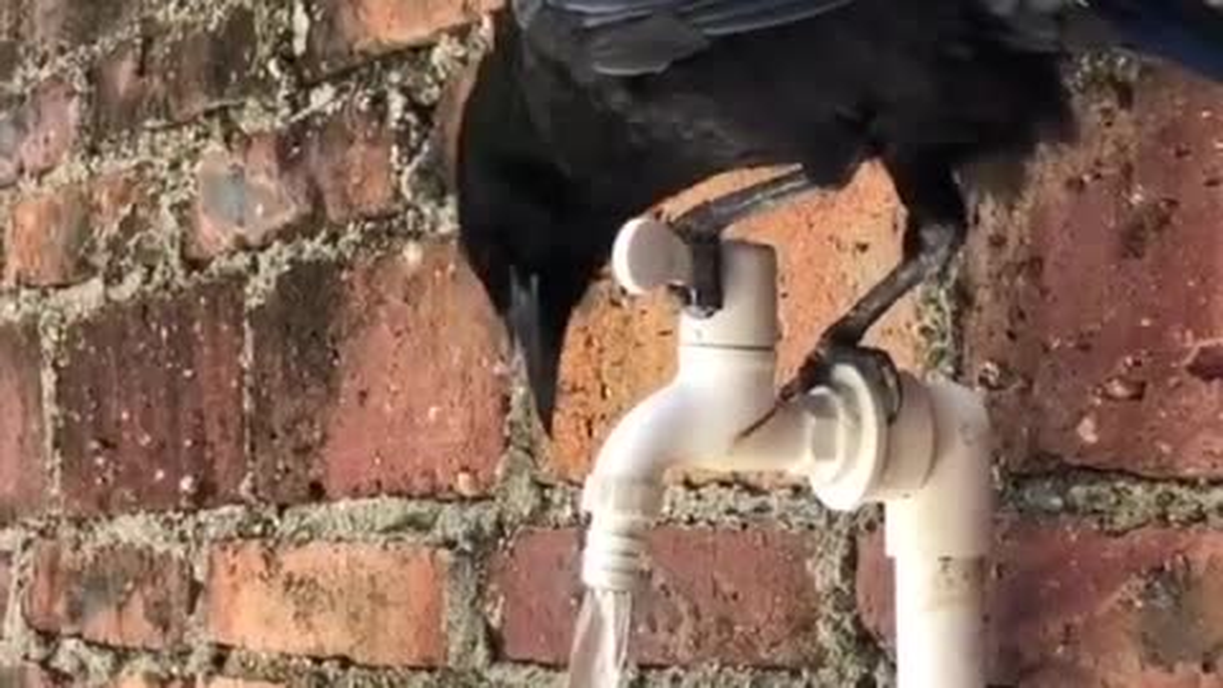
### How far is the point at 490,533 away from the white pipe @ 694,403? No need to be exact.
0.4 m

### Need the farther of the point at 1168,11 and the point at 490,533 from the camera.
The point at 490,533

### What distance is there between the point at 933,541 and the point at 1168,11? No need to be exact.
0.2 m

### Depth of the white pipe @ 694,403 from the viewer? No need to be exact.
1.5 m

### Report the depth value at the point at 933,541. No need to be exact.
1.5 m

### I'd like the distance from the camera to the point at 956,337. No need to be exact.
1.6 m

